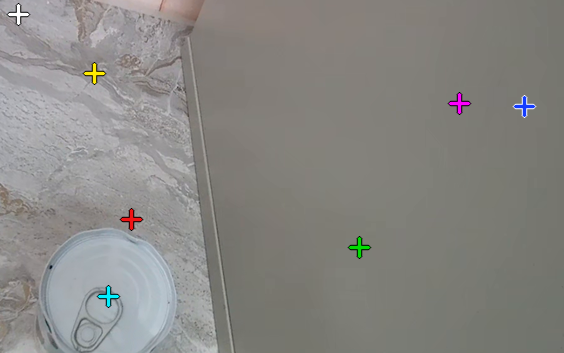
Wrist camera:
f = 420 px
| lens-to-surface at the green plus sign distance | 19.9cm |
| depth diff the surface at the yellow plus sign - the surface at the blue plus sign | 21.7cm |
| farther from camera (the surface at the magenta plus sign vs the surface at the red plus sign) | The surface at the red plus sign |
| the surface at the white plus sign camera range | 35.4cm |
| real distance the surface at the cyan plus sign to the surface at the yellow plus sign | 22.6cm |
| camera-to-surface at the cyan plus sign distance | 21.3cm |
